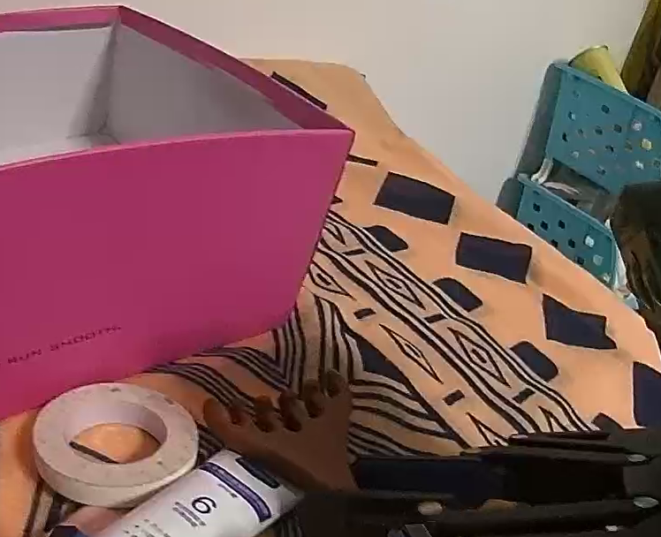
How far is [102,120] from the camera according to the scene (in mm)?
384

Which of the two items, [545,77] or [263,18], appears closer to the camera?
[263,18]

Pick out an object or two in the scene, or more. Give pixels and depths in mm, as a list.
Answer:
- spatula (292, 435): 199 mm
- white tube (186, 533): 131 mm

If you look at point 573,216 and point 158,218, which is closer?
point 158,218

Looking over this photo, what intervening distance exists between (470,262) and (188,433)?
262 millimetres

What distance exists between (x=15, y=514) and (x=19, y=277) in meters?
0.08

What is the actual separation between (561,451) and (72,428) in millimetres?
182

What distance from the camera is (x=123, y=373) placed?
0.689ft

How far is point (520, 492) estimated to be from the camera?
0.585 feet

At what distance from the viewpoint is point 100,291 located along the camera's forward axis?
177mm

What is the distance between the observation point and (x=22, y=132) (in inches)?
13.50

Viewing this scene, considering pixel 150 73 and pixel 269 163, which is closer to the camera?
pixel 269 163

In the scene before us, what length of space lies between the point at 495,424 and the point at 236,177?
168 mm

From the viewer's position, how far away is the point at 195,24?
17.01 inches

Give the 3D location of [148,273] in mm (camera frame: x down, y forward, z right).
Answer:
(1, 188, -65)

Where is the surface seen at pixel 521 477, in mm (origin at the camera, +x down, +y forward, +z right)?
(71, 179, 72)

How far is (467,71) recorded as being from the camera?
2.308 feet

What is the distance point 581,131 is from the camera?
0.83m
